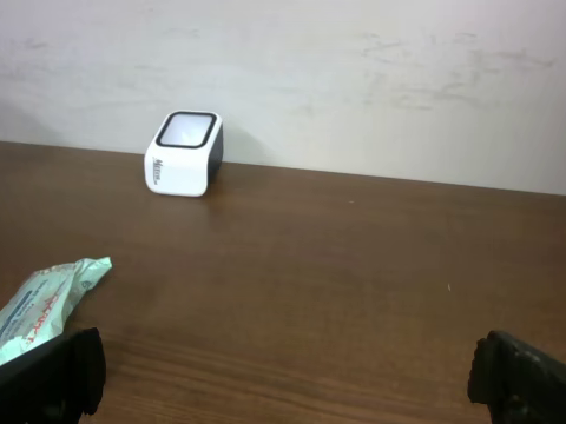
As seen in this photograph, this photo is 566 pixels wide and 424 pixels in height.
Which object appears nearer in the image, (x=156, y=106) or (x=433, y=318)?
(x=433, y=318)

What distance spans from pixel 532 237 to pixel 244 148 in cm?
43.2

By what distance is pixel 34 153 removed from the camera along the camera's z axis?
0.67 metres

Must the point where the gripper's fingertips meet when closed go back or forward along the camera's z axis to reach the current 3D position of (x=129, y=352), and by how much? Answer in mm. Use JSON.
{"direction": "forward", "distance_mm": 208}

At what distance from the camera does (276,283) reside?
0.38 metres

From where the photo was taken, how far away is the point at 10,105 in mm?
686

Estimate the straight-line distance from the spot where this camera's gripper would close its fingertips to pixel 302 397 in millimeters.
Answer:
204

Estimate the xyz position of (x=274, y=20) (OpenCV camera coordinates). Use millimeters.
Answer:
(-12, -271, 539)

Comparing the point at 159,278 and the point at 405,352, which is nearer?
the point at 405,352

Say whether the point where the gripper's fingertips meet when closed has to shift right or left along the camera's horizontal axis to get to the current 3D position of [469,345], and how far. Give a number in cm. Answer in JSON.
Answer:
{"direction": "right", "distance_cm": 15.6}

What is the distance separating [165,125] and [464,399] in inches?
19.61

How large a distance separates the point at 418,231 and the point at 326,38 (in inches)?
11.65

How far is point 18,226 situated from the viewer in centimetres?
46.2

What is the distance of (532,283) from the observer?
392 mm

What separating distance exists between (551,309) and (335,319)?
0.21 metres

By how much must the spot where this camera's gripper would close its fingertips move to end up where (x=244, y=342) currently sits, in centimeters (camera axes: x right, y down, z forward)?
(-3.1, 7.3, 22.2)

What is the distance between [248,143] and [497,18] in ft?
1.27

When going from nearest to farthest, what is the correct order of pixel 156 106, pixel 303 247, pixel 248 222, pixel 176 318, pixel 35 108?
pixel 176 318
pixel 303 247
pixel 248 222
pixel 156 106
pixel 35 108

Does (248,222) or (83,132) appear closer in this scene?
(248,222)

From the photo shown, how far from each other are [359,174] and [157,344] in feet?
1.38

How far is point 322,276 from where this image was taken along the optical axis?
39.4 centimetres

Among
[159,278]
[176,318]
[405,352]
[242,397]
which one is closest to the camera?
[242,397]

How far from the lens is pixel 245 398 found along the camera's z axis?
271 millimetres

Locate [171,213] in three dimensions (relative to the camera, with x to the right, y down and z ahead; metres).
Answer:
(-0.145, 0.002, 0.497)

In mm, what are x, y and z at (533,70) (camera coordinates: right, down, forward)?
(335, -190, 507)

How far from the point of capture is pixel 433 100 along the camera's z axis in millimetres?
550

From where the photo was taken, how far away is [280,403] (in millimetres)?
268
